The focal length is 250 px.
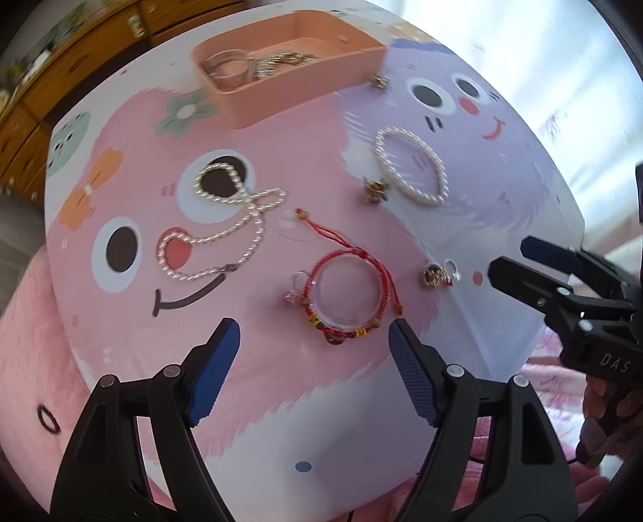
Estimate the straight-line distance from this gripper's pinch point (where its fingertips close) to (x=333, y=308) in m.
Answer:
0.041

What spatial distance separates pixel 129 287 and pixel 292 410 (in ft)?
0.529

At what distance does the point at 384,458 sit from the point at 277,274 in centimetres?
17.7

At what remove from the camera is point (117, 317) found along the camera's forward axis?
0.504ft

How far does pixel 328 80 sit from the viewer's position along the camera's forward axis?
0.642 ft

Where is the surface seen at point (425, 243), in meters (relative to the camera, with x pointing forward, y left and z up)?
(0.185, -0.088, 0.007)

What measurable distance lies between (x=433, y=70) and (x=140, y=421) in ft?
1.709

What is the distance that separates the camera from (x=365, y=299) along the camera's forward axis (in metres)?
0.172

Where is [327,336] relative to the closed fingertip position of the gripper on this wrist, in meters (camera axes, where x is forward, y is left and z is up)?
(0.029, -0.008, -0.022)

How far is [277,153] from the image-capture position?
0.637 ft

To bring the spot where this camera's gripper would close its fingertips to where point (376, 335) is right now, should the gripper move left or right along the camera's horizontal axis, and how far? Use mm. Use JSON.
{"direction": "right", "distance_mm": 44}

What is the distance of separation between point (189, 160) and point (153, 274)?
0.103m

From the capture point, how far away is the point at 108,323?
5.94 inches

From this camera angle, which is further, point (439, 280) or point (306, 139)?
point (306, 139)

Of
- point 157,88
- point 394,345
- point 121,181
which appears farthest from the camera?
point 157,88

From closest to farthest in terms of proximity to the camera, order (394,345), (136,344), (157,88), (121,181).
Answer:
(394,345) < (136,344) < (121,181) < (157,88)

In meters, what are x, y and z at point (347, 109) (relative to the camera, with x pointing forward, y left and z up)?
(0.211, -0.031, 0.139)

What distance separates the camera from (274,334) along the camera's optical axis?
6.40 inches

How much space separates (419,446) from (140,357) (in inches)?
9.52

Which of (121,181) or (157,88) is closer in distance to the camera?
(121,181)

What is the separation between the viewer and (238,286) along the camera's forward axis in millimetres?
168

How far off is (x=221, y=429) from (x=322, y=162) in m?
0.228

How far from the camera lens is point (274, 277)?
0.171 metres

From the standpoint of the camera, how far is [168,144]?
0.191 m

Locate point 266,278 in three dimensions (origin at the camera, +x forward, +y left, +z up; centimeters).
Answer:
(17.1, 3.4, -1.8)

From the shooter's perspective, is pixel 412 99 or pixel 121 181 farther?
pixel 412 99

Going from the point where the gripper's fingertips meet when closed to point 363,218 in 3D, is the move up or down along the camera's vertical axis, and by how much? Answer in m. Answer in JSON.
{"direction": "up", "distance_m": 0.060}
